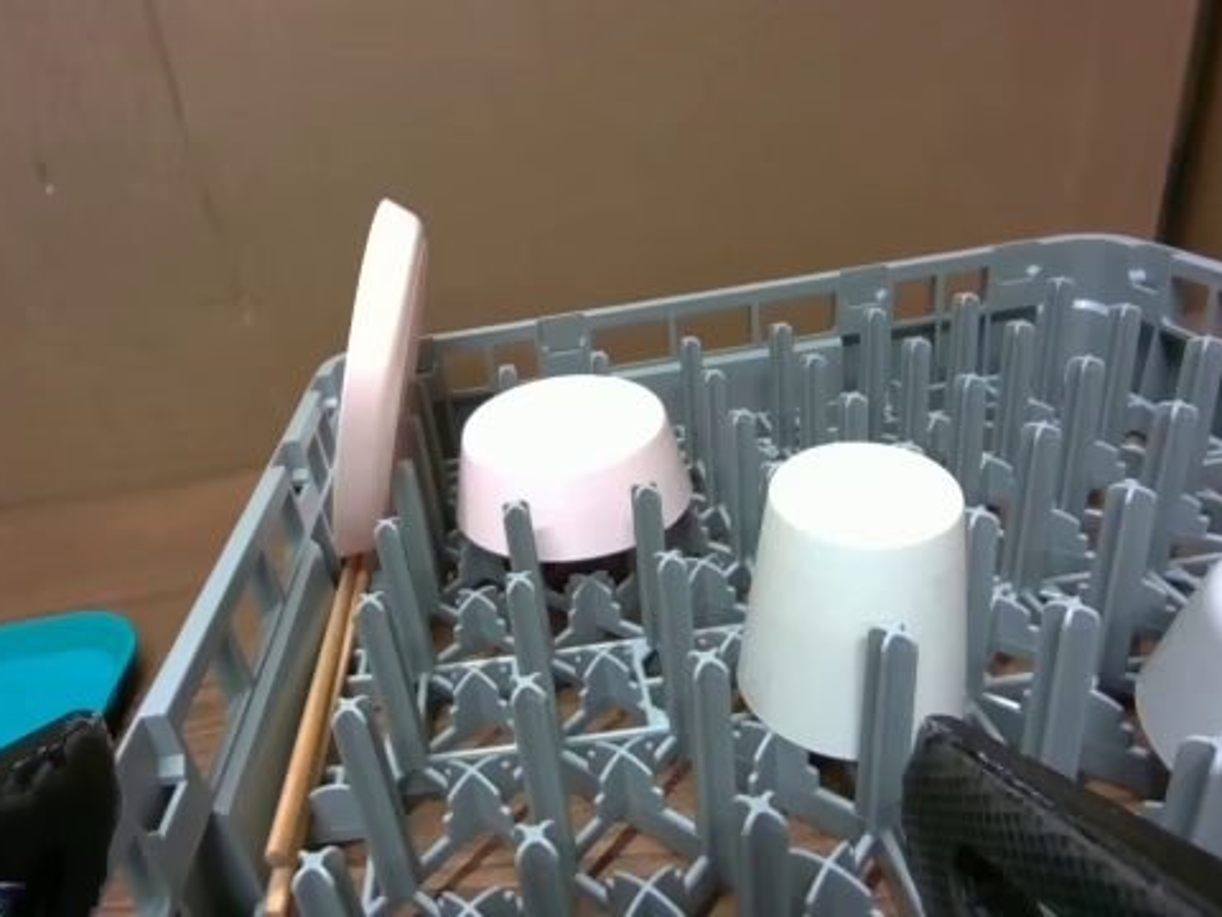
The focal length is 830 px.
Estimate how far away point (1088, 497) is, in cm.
42.0
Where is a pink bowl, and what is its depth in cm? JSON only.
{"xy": [568, 441], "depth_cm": 37.8}
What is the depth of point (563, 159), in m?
0.55
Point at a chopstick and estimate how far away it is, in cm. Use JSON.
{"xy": [301, 778], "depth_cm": 29.3}
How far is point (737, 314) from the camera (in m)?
0.51
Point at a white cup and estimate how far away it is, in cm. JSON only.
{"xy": [861, 548], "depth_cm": 23.8}
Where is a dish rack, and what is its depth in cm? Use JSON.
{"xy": [1093, 368], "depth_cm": 41.6}
